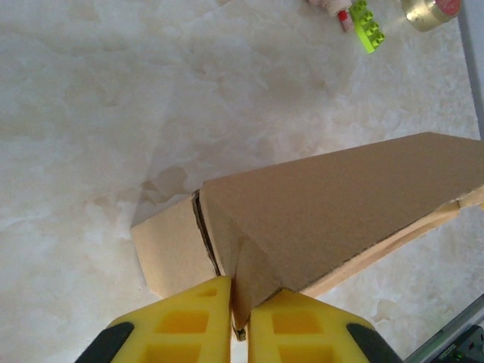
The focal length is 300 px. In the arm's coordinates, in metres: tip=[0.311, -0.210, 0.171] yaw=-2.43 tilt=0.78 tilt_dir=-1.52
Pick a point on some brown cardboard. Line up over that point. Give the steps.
Brown cardboard: pixel (299, 224)
Where the gripper would land: (179, 269)
Error right in the picture ≈ 0.010 m
Error up in the picture ≈ 0.022 m
Picture right, in the arm's axes = (cos(yaw), sin(yaw)) = (cos(-2.43), sin(-2.43)) = (-0.757, -0.653)
Picture up, in the arm's axes = (-sin(yaw), cos(yaw)) = (0.653, -0.757)
Move = error right × picture right + error up × picture up = 0.010 × (-0.757, -0.653) + 0.022 × (0.653, -0.757) = (0.007, -0.023) m
Target = tip + move = (0.311, -0.210) + (0.007, -0.023) = (0.318, -0.233) m
Distance to move = √(0.007² + (-0.023)²) = 0.024 m
Lined up to begin with (within 0.02 m)? 0.024 ≥ 0.02, so no
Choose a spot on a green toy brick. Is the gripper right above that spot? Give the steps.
Green toy brick: pixel (367, 28)
Where the gripper would land: (179, 269)
Error right in the picture ≈ 0.274 m
Error up in the picture ≈ 0.277 m
Picture right, in the arm's axes = (cos(yaw), sin(yaw)) = (cos(-2.43), sin(-2.43)) = (-0.757, -0.653)
Picture up, in the arm's axes = (-sin(yaw), cos(yaw)) = (0.653, -0.757)
Move = error right × picture right + error up × picture up = 0.274 × (-0.757, -0.653) + 0.277 × (0.653, -0.757) = (-0.027, -0.389) m
Target = tip + move = (0.311, -0.210) + (-0.027, -0.389) = (0.284, -0.599) m
Distance to move = √((-0.027)² + (-0.389)²) = 0.390 m
Lined up (within 0.02 m)? 0.390 ≥ 0.02, so no
